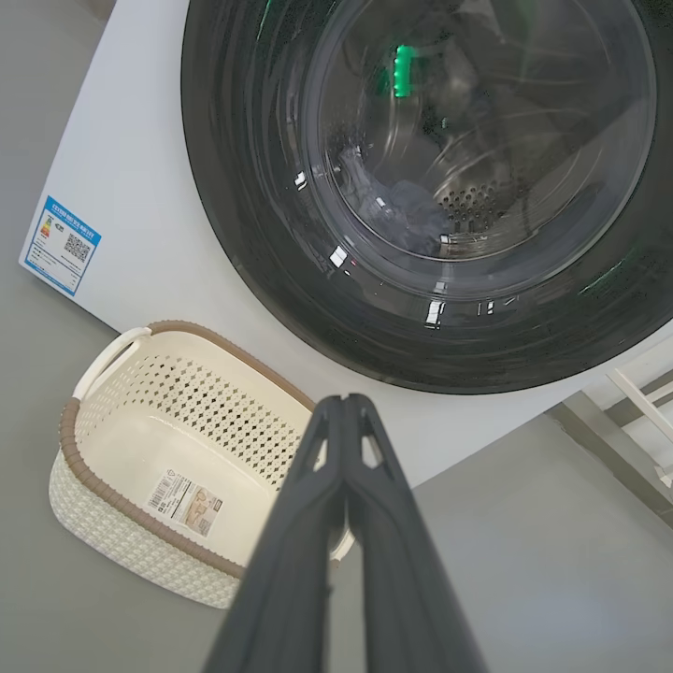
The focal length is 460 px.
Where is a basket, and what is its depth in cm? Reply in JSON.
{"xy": [182, 422], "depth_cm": 56.3}
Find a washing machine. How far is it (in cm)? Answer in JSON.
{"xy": [439, 193], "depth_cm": 44.9}
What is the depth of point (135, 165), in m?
0.442
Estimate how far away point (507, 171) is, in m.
0.424
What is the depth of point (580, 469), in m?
1.387
